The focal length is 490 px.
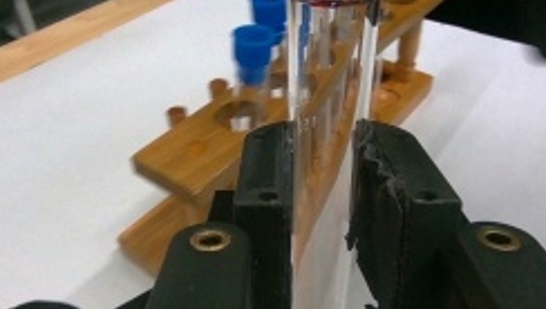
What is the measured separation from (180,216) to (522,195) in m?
0.200

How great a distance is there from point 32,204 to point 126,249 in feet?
0.261

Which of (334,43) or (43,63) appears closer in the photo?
(334,43)

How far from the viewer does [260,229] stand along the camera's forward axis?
2.97 inches

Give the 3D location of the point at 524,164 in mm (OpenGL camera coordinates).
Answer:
(160, -6, -307)

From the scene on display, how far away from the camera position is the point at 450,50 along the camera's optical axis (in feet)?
1.371

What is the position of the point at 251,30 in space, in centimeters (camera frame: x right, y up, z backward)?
(-0.8, 4.8, -18.8)

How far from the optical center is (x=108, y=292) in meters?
0.242

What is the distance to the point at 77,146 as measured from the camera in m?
0.329

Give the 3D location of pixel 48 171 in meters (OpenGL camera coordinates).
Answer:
(-0.143, -0.011, -0.310)

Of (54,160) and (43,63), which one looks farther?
(43,63)

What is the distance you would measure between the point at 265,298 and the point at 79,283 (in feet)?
0.641

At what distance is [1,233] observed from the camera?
0.272 m

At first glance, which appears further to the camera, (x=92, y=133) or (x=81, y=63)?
(x=81, y=63)

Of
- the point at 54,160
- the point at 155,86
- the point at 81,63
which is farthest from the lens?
the point at 81,63

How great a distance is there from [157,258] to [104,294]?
33 mm

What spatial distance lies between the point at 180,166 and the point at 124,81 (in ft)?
0.758

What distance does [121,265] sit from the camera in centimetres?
25.4

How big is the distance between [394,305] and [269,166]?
0.031m

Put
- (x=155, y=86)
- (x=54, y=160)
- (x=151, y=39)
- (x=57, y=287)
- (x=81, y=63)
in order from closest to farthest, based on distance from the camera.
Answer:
(x=57, y=287), (x=54, y=160), (x=155, y=86), (x=81, y=63), (x=151, y=39)

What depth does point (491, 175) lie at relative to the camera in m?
0.300

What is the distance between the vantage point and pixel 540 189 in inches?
11.44

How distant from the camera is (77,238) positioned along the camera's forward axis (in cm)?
26.9
